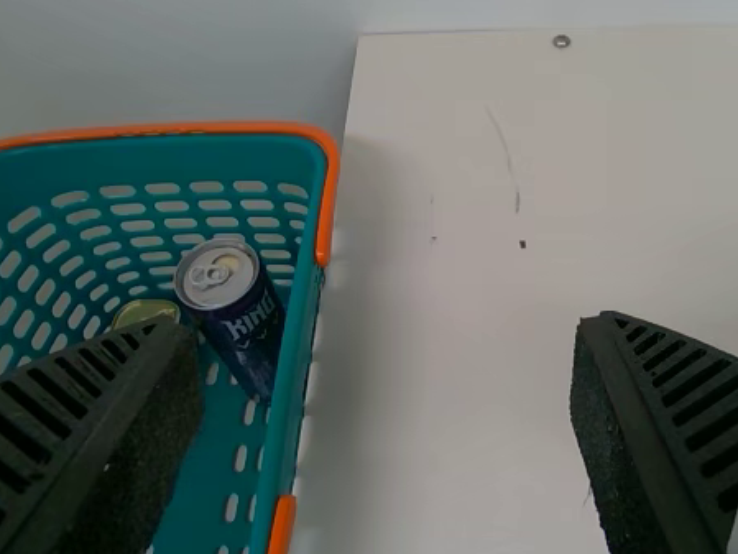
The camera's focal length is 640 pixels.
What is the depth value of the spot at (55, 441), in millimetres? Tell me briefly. Estimated at 88 mm.
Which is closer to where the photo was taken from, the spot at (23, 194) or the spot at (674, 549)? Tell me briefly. The spot at (674, 549).
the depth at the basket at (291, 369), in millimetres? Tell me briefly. Roughly 313 mm from the viewpoint.
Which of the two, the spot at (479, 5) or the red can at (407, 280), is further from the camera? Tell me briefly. I can't see the red can here.
